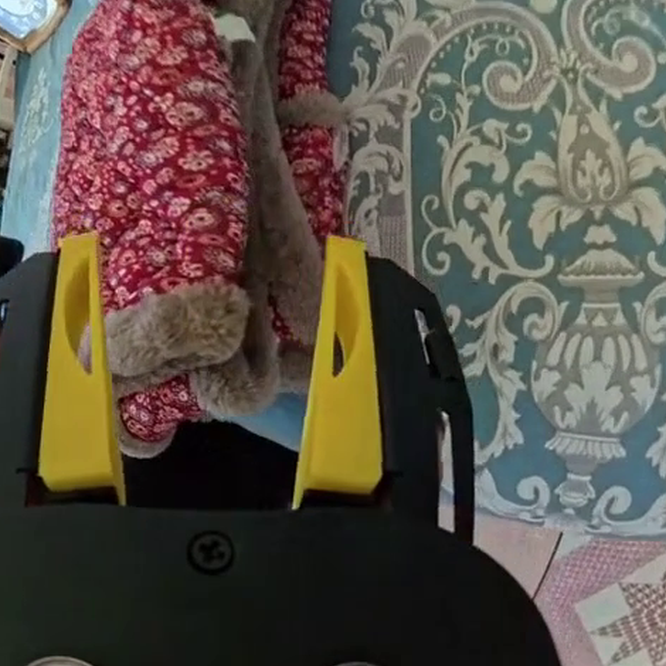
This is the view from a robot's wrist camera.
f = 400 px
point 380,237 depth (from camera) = 0.223 meters
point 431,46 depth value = 0.195 meters
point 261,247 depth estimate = 0.194 meters
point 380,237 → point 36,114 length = 0.898 meters
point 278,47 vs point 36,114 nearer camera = point 278,47
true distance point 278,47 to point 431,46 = 0.098 meters
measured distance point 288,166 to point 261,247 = 0.048 meters
